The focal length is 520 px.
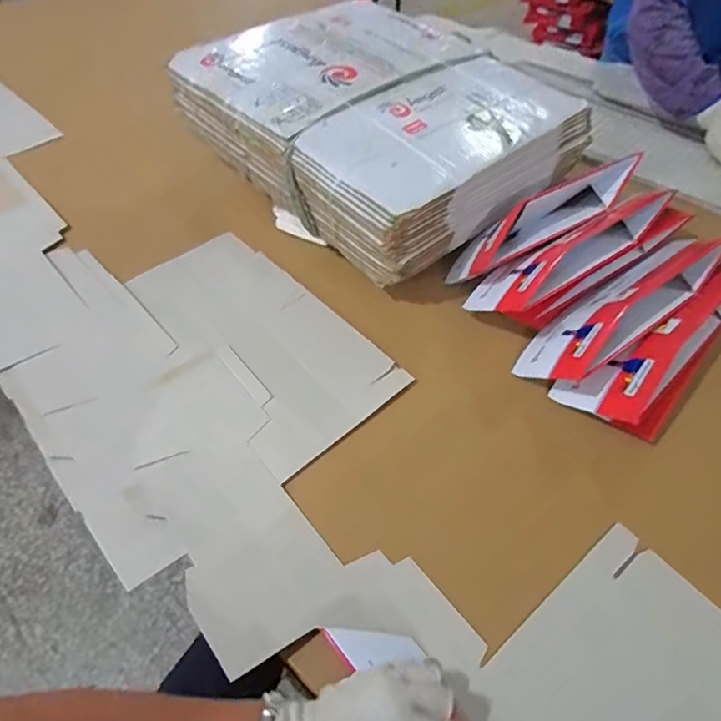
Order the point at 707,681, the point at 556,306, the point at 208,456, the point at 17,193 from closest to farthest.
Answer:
the point at 707,681
the point at 208,456
the point at 556,306
the point at 17,193

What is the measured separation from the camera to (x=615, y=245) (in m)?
0.690

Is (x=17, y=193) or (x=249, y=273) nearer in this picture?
(x=249, y=273)

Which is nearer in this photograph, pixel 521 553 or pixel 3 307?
pixel 521 553

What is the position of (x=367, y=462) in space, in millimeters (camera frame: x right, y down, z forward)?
(8, 112, 564)

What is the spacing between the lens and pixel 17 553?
4.093 feet

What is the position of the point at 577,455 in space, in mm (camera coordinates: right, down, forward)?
(239, 104, 562)

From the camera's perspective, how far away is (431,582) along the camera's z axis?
1.567ft

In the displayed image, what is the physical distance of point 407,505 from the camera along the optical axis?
53.3cm

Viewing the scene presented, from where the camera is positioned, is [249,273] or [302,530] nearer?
[302,530]

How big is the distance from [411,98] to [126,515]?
662mm

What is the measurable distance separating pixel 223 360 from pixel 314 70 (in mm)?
478

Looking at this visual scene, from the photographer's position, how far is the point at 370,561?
0.498 metres

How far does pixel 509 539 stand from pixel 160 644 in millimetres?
953

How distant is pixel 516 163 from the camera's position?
2.364 ft

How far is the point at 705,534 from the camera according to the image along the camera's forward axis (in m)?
0.635

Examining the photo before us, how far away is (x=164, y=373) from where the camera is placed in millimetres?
644

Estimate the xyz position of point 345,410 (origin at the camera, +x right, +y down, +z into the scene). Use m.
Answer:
(-0.017, 0.058, 0.605)

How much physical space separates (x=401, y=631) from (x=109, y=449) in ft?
1.207

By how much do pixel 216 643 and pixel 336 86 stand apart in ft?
2.405

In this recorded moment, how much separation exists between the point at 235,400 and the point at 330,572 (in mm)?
231

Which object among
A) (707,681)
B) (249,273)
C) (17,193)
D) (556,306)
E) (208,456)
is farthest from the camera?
(17,193)

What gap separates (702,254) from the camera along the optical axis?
66.4 cm
